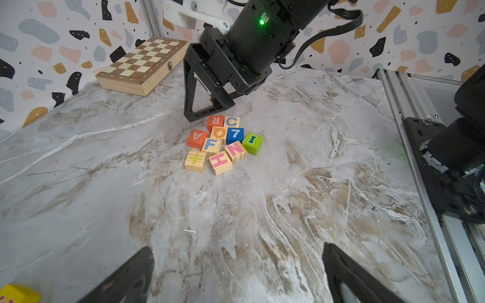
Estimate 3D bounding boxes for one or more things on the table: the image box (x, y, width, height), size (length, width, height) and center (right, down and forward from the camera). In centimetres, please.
wooden letter block: [209, 151, 23, 25]; [3.0, 2.9, 1.5]; [-3.5, 2.1, 27.9] cm
wooden letter block: [185, 150, 21, 22]; [3.1, 2.9, 1.5]; [-7.6, 1.8, 28.0] cm
green letter block: [242, 132, 21, 23]; [3.1, 3.0, 2.0]; [1.8, -0.9, 30.3] cm

